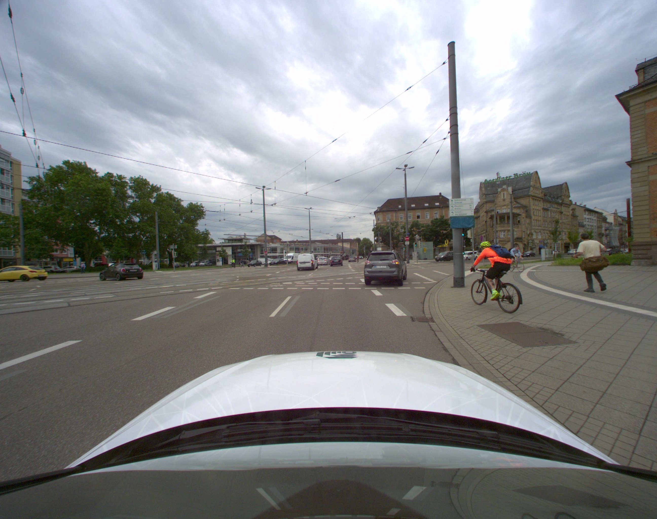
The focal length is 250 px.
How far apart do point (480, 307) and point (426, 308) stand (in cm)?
135

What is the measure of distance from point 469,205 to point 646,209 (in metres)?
14.3

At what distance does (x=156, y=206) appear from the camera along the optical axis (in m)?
60.0

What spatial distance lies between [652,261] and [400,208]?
63.9m

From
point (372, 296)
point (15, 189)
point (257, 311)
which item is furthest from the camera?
point (15, 189)

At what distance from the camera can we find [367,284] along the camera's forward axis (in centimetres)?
1152

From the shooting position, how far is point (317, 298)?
8.59m

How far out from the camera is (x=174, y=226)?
62037 millimetres

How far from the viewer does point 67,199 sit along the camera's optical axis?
42144mm

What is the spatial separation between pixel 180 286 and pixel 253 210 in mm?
10228

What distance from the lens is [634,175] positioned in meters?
15.5

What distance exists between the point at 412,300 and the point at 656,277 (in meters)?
10.4

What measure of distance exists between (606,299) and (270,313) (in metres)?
8.78

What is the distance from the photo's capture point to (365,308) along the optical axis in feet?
22.7

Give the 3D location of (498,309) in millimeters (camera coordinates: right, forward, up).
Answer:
(4106, 6116, -1270)

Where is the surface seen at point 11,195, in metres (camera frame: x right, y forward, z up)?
(-60.65, 46.32, 11.61)

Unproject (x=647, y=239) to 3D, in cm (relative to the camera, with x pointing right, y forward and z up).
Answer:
(1934, 1511, 110)

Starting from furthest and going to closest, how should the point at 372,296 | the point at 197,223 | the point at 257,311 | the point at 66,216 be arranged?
the point at 197,223, the point at 66,216, the point at 372,296, the point at 257,311

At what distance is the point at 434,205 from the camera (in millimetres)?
75155

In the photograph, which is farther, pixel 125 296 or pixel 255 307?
pixel 125 296

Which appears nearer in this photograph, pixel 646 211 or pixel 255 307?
pixel 255 307

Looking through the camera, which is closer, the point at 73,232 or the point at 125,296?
the point at 125,296

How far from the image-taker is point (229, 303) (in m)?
7.74
